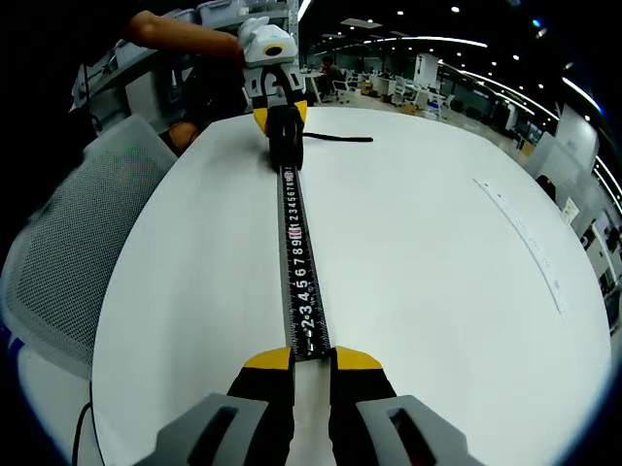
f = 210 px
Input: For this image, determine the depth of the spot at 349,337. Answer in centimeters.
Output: Along the camera's viewing axis, the spot at 349,337 is 13.7 centimeters out.
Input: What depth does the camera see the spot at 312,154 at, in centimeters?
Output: The z-distance from the camera to the spot at 312,154 is 30.9 centimeters.
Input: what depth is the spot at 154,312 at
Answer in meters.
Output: The camera sees the spot at 154,312 at a depth of 0.139 meters.
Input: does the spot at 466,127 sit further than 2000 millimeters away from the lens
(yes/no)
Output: Yes.
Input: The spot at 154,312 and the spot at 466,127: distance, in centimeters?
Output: Between the spot at 154,312 and the spot at 466,127, the distance is 511.0 centimeters.
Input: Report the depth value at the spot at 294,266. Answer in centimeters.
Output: Looking through the camera, the spot at 294,266 is about 15.9 centimeters away.
